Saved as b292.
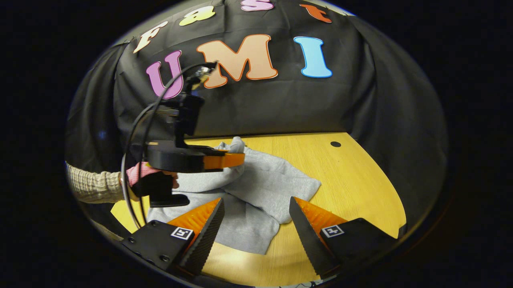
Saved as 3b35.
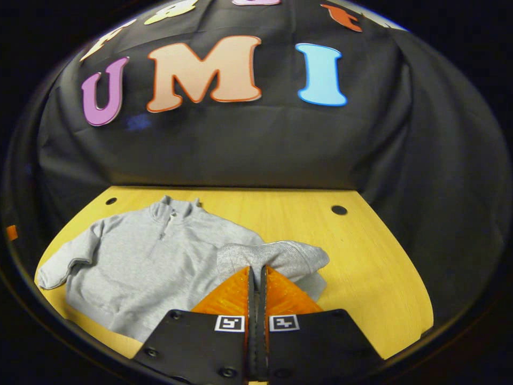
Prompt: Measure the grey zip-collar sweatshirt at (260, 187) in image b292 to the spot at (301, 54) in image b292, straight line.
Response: approx 0.692 m

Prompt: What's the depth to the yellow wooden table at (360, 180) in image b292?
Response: It's about 0.324 m away.

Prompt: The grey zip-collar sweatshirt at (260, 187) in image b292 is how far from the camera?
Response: About 0.326 m.

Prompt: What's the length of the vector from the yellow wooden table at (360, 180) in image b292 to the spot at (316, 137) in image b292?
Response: Approximately 0.343 m.

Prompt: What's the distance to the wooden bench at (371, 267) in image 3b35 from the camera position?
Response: 0.287 m, roughly.

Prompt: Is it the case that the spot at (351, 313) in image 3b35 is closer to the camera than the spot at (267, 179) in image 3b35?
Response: yes

